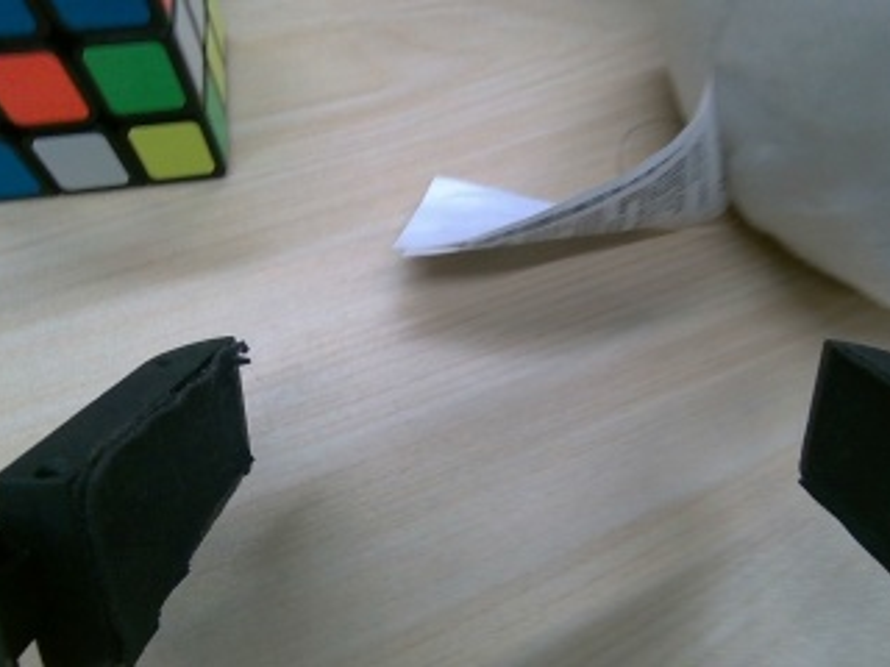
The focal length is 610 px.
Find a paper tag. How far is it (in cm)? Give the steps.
Position in the image: (471, 215)
Edge pixels: (407, 254), (718, 151)
Size in the image = sqrt((718 - 407)^2 + (254 - 151)^2) = 328 px
Real size ≈ 6.8 cm
Depth = focal length * real size / size in the image = 610 * 6.8 / 328 = 12.6 cm
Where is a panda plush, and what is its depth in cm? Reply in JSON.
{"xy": [885, 98], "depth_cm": 9.4}
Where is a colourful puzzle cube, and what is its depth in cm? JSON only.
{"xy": [54, 95], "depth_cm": 11.6}
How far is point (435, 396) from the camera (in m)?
0.12
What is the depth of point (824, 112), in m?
0.10
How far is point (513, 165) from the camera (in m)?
0.15
